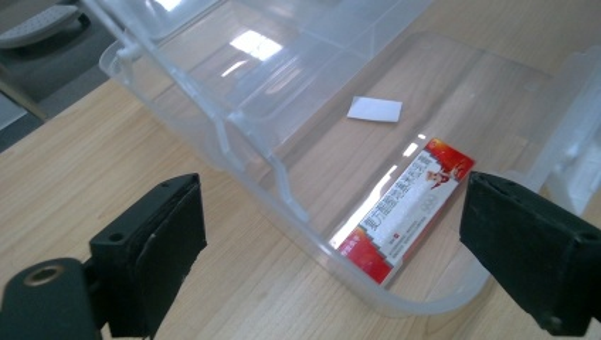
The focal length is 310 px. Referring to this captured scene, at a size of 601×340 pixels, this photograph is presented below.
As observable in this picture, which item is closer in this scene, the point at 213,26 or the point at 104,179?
the point at 104,179

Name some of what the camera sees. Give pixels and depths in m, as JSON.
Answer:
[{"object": "white slip", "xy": [374, 109], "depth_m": 0.325}]

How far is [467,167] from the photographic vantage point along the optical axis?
25.3 centimetres

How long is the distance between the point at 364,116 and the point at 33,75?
6.029ft

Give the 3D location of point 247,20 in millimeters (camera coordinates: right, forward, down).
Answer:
(-77, 443, -217)

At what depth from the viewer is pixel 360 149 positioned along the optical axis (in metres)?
0.306

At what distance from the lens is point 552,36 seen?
1.141 feet

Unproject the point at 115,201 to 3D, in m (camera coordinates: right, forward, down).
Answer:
(-0.189, 0.312, 0.032)

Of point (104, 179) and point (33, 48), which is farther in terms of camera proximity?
point (33, 48)

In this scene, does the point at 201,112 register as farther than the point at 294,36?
No

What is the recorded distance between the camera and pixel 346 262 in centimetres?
22.7

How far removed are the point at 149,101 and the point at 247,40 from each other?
5.98 inches

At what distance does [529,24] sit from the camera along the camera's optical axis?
36.2 cm

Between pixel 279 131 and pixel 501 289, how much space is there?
240mm

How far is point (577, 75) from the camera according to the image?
0.316 metres

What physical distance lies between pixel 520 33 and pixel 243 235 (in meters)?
0.388

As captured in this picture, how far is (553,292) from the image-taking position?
6.7 centimetres

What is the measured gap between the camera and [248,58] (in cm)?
39.9
